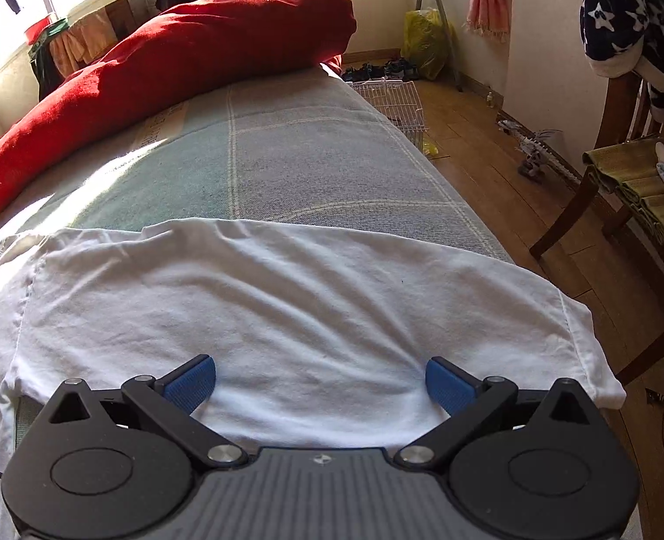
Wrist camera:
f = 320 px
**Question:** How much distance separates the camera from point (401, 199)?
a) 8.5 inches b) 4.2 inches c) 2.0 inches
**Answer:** a

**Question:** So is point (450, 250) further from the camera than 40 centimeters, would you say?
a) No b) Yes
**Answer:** a

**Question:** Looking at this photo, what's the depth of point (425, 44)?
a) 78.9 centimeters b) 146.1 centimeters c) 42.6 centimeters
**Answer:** b

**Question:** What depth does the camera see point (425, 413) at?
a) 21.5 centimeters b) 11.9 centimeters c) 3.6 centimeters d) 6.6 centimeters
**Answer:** b

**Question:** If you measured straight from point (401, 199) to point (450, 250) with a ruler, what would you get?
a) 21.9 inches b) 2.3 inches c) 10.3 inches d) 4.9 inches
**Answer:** b

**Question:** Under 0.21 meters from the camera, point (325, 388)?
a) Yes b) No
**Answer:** a

